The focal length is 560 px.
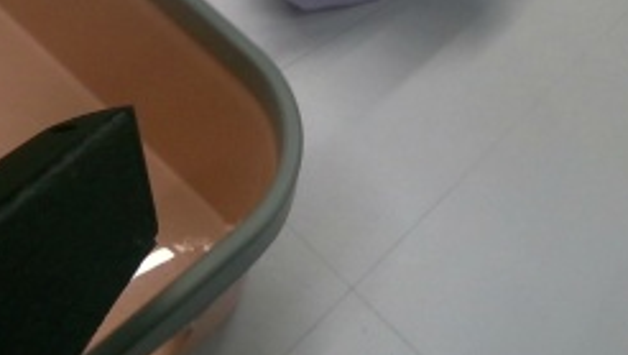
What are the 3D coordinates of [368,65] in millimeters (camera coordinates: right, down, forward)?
(27, -53, 263)

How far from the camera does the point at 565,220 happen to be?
23.6 cm

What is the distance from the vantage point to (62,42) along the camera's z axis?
21.8cm

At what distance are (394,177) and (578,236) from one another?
0.09 meters

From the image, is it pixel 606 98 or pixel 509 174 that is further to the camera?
pixel 606 98

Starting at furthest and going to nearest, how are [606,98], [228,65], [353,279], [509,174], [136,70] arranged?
[606,98] → [509,174] → [353,279] → [136,70] → [228,65]

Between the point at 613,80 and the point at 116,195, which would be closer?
the point at 116,195

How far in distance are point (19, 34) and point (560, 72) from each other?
0.25m

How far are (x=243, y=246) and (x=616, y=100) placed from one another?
0.808 ft

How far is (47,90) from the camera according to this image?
227 mm

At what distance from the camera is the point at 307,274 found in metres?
0.21

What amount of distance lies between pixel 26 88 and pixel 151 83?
6.9cm

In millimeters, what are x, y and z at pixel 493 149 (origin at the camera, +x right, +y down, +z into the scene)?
(84, -13, 250)

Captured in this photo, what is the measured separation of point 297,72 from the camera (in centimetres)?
25.5

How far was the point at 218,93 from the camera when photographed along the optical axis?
16.0 centimetres

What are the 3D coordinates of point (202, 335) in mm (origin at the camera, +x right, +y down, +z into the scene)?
(-36, 53, 192)

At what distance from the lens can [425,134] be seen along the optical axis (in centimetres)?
24.8

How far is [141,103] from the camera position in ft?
0.66

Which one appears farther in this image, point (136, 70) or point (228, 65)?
point (136, 70)

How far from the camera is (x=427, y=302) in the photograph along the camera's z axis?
20.8 centimetres

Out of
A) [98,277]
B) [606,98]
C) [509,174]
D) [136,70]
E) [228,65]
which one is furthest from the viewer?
[606,98]

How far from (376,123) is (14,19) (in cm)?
15.3

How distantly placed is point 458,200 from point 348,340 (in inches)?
3.08
